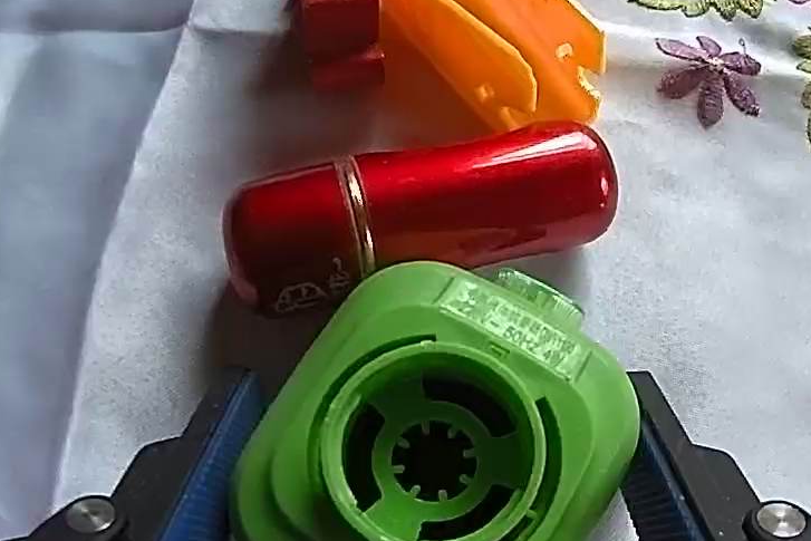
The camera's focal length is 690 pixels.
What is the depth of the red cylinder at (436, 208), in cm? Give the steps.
Physical size ~ 7.0 cm
Endpoints: (225, 257), (613, 167)
Apparent size = sqrt((613 - 225)**2 + (257 - 167)**2) = 398 px
Depth = focal length * physical size / apparent size = 690 * 7.0 / 398 = 12.1 cm
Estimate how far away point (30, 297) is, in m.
0.123
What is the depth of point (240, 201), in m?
0.113
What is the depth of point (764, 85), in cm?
15.7
